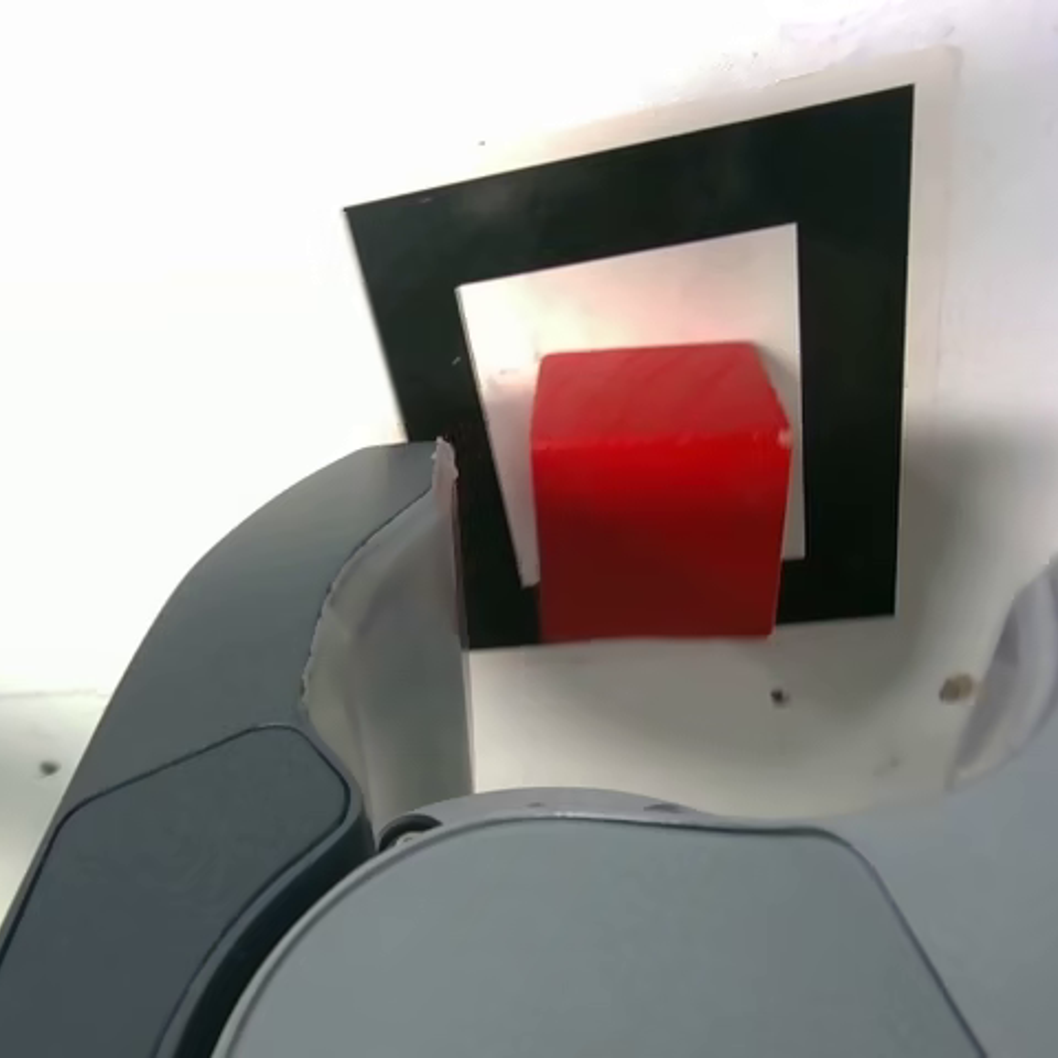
[request] Give me the range from the camera to the red cube. Use millimetres.
[reply] Approximately 131 mm.
[request] I'm about to grab the red cube. How wide is it (millimetres)?
[reply] Approximately 38 mm.
